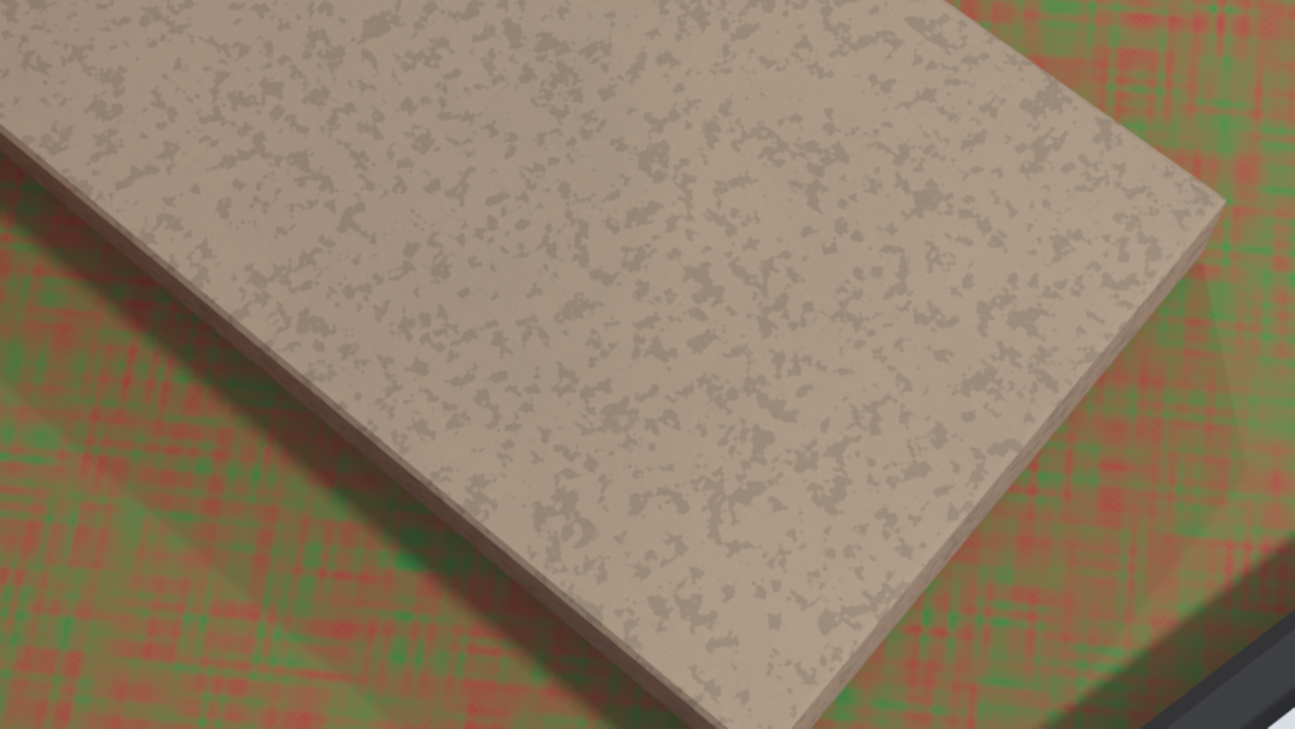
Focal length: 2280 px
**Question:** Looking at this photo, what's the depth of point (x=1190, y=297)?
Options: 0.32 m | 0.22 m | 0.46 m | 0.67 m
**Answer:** 0.32 m

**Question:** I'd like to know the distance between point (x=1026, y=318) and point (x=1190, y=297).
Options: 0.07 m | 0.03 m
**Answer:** 0.03 m

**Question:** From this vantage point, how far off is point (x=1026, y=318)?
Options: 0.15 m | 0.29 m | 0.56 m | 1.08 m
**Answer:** 0.29 m

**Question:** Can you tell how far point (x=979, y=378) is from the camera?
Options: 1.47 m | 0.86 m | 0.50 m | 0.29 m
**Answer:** 0.29 m

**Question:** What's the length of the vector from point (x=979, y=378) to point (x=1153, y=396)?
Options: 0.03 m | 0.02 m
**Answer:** 0.03 m

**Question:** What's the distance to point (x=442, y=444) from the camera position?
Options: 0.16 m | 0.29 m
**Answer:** 0.29 m

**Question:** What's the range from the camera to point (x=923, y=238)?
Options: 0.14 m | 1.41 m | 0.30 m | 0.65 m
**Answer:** 0.30 m

